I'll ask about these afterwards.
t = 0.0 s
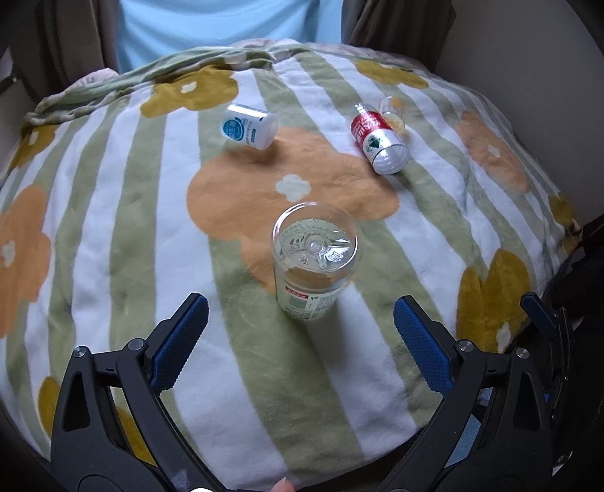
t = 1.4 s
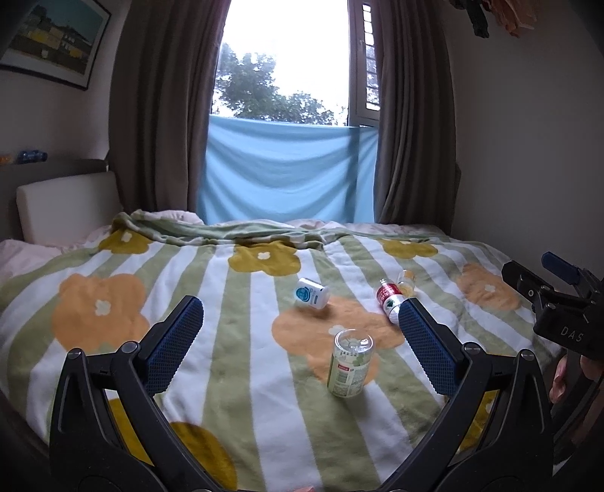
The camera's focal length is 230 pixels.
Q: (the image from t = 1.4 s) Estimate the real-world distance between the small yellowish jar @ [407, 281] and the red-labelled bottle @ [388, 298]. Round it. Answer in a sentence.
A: distance from the small yellowish jar @ [407, 281] to the red-labelled bottle @ [388, 298] is roughly 12 cm
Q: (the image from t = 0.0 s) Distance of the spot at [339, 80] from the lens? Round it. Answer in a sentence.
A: The distance between the lens and the spot at [339, 80] is 47 cm.
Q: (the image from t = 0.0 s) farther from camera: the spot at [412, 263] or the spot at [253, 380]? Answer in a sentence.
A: Of the spot at [412, 263] and the spot at [253, 380], the more remote from the camera is the spot at [412, 263].
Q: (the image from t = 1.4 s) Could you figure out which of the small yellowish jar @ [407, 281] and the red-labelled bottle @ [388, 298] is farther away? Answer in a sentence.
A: As for the small yellowish jar @ [407, 281] and the red-labelled bottle @ [388, 298], the farther away is the small yellowish jar.
